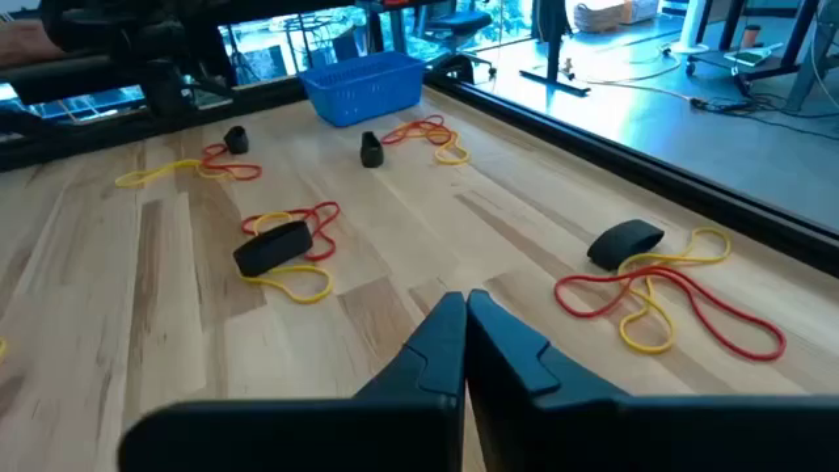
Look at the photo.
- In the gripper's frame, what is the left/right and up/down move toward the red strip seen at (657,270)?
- 13.9 cm right, then 6.3 cm down
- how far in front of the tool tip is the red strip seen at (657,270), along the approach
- around 15.6 cm
